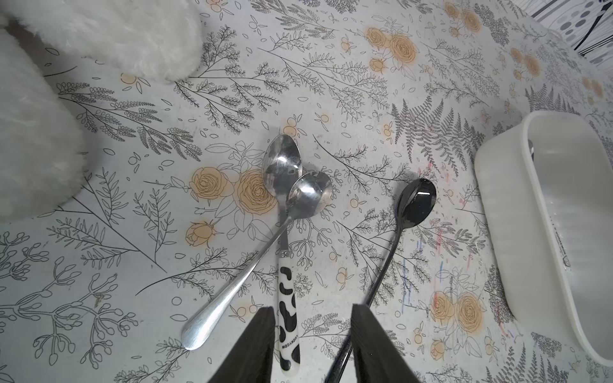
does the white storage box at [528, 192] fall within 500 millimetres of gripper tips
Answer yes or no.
Yes

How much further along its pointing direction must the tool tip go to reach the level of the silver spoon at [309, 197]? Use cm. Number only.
9.7

